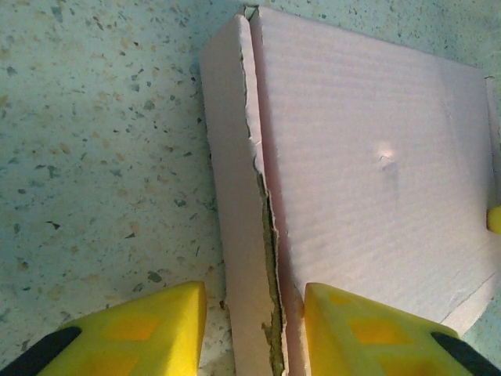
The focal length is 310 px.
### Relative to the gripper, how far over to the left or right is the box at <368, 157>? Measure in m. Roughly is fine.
right: 0.05 metres

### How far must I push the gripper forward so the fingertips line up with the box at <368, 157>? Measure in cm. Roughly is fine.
roughly 5 centimetres

